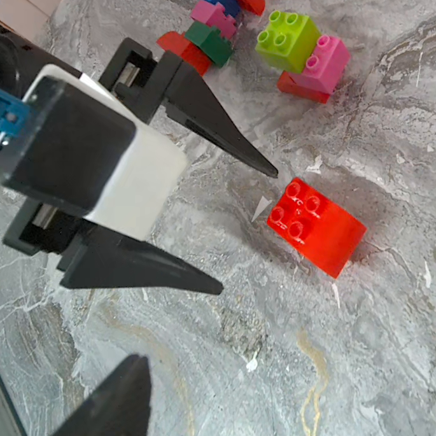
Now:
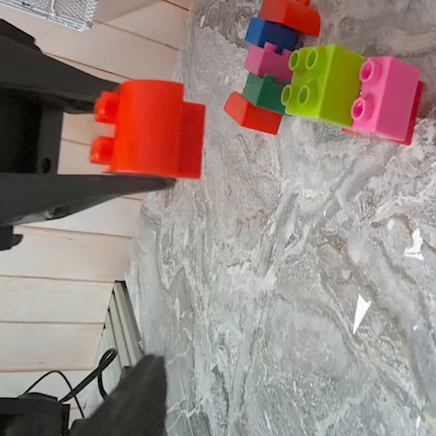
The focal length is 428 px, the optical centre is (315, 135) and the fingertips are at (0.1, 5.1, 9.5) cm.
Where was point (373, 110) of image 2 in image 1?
[321, 67]
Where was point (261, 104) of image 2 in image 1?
[204, 47]
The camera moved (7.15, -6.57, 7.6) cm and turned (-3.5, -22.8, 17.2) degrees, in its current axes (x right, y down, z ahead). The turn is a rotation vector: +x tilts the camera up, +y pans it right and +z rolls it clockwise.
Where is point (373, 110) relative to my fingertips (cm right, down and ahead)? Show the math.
Match in image 1: (321, 67)
Lens distortion: small
With the camera's turn undone = (321, 67) rotated by (3.5, 22.8, -17.2) degrees = (473, 8)
Disparity in y = 8 − 110 = -102 px
Pixels from centre = 8 − 135 = -127 px
Depth = (focal length × move down − pixels from centre × move ahead) / disparity = (428 × (-6.57) − (-127) × 7.6) / (-102) = (-2811.96 − (-965.2)) / (-102) = -1846.76 / (-102) = 18.1 cm
Right of the camera = (x − centre x) × depth / focal length = (373 − 315) × 18.1 / 428 = 2.5 cm
Down from the camera = (y − centre y) × depth / focal length = (110 − 135) × 18.1 / 428 = -1.1 cm
Offset = (right, down, depth) − fingertips = (2.5, -1.1, 18.1) − (0.1, 5.1, 9.5) = (2.4, -6.2, 8.6) cm
Between the fingers? no
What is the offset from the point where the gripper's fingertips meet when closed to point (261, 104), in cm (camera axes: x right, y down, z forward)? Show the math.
Match in image 1: (204, 47)
Lens distortion: small
With the camera's turn undone = (204, 47) rotated by (3.5, 22.8, -17.2) degrees = (350, 34)
Disparity in x = 350 − 261 = 89 px
Pixels from centre = 350 − 315 = 35 px
Depth = (focal length × move right − pixels from centre × move ahead) / disparity = (428 × 7.15 − 35 × 7.6) / 89 = (3060.2 − 266) / 89 = 2794.2 / 89 = 31.4 cm
Right of the camera ≈ -3.9 cm
Down from the camera ≈ -2.1 cm
Offset = (right, down, depth) − fingertips = (-3.9, -2.1, 31.4) − (0.1, 5.1, 9.5) = (-4.0, -7.2, 21.9) cm
Between the fingers? no
